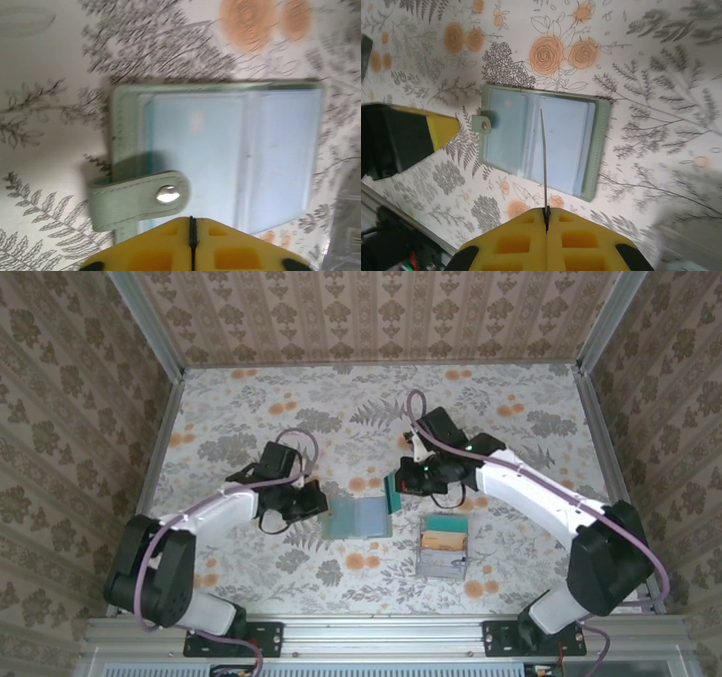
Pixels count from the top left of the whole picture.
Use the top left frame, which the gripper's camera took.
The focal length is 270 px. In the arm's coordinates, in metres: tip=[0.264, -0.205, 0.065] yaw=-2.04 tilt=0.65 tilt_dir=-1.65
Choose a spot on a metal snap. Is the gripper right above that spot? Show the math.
Metal snap: at (167, 195)
Where the gripper would land: (148, 195)
Error right in the picture ≈ 0.009 m
Error up in the picture ≈ -0.001 m
Picture right, in the arm's axes = (cos(yaw), sin(yaw)) = (cos(-2.04), sin(-2.04)) = (-0.452, -0.892)
Picture up, in the arm's axes = (-sin(yaw), cos(yaw)) = (0.892, -0.452)
Move = error right * picture right + error up * picture up = 0.009 * (-0.452, -0.892) + (-0.001) * (0.892, -0.452) = (-0.005, -0.008) m
Goal = tip + move = (0.264, -0.205) + (-0.005, -0.008) = (0.259, -0.213) m
Length of the move = sqrt((-0.005)^2 + (-0.008)^2) = 0.009 m
Lined up (within 0.02 m)? 0.009 < 0.02, so yes
